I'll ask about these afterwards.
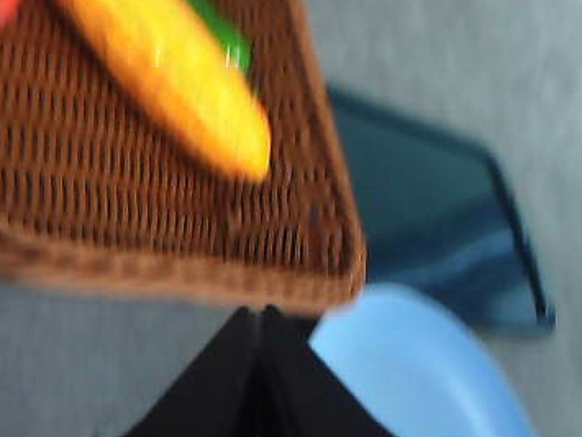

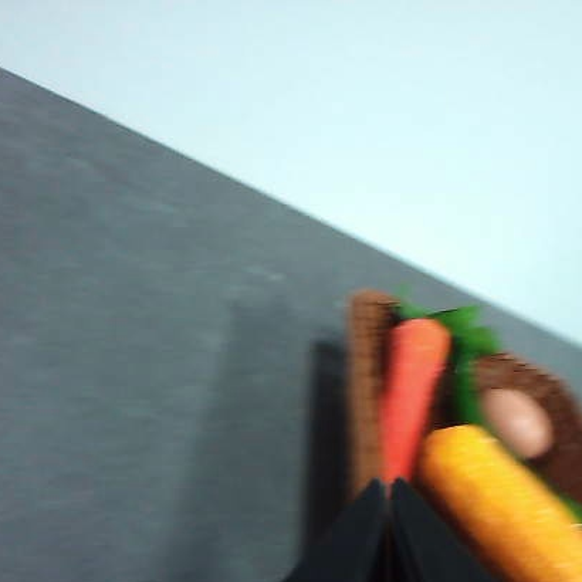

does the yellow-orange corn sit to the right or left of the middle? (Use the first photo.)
left

